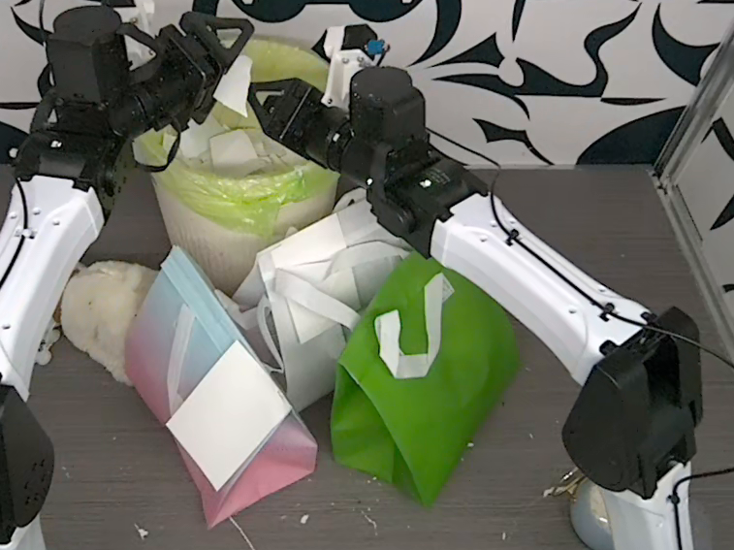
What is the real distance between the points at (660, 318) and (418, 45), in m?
0.673
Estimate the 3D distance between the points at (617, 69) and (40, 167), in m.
0.923
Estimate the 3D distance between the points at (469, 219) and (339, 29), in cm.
26.9
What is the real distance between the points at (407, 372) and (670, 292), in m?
0.576
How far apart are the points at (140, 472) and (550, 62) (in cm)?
85.3
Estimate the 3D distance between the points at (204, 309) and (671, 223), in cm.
84.4
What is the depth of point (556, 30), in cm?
110.0
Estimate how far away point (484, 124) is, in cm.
123.5
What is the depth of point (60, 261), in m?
0.564
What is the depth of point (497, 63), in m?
1.147
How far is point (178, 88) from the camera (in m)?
0.703
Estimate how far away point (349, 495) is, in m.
0.890
